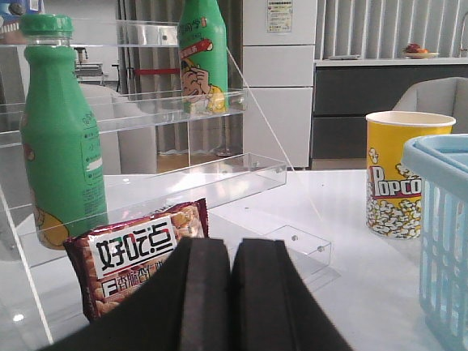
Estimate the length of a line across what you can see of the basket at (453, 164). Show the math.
Actual size ≈ 20.9 cm
Opposite edges: (446, 135), (446, 349)
Size in pixels = 349 − 135 = 214 px
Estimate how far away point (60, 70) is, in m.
0.340
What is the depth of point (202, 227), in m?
0.410
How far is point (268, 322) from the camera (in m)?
0.078
